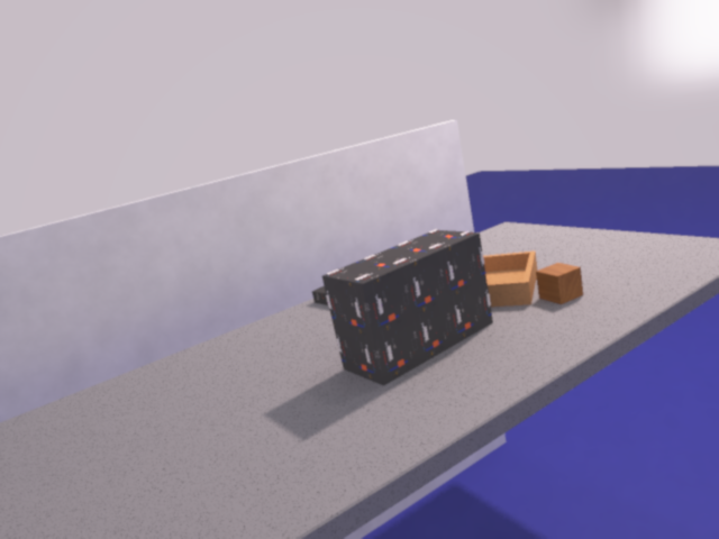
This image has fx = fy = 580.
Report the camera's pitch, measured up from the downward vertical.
74 degrees
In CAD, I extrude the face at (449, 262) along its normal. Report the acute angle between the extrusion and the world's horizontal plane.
0 degrees
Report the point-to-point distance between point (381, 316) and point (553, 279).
31.4 cm
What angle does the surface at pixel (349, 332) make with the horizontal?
90 degrees
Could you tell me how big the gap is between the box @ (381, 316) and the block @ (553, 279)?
10.8 cm
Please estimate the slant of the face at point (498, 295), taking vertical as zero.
0 degrees
